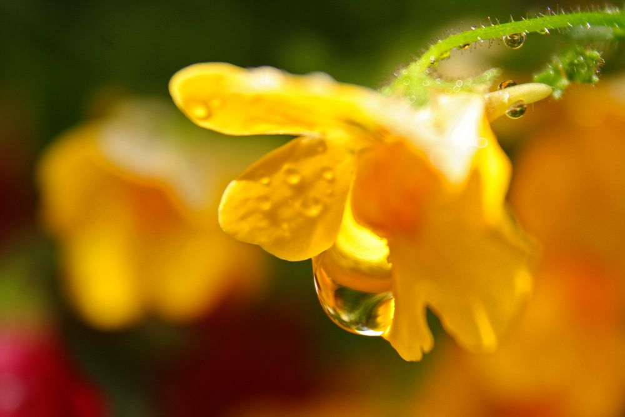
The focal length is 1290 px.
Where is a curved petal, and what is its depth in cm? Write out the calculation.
Location: (442, 247)
Edges: (394, 144), (491, 348)
Span in the image = √((491 − 394)² + (348 − 144)²) = 226 px
Physical span ≈ 1.1 cm
Depth = focal length × physical span ÷ span in the image = 1290 × 1.1 ÷ 226 = 6.3 cm
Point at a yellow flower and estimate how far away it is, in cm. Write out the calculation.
Location: (389, 207)
Edges: (182, 69), (523, 294)
Span in the image = √((523 − 182)² + (294 − 69)²) = 409 px
Physical span ≈ 2.0 cm
Depth = focal length × physical span ÷ span in the image = 1290 × 2.0 ÷ 409 = 6.3 cm
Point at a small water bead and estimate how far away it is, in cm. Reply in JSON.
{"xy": [356, 280], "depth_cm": 6.4}
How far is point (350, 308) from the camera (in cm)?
6.5
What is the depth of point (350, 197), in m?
0.064
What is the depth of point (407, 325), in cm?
6.3
